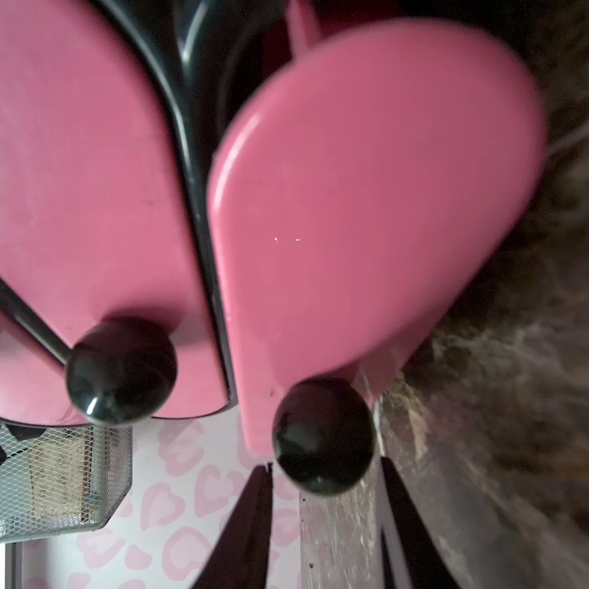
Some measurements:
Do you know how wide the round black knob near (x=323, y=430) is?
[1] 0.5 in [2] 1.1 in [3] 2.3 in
2
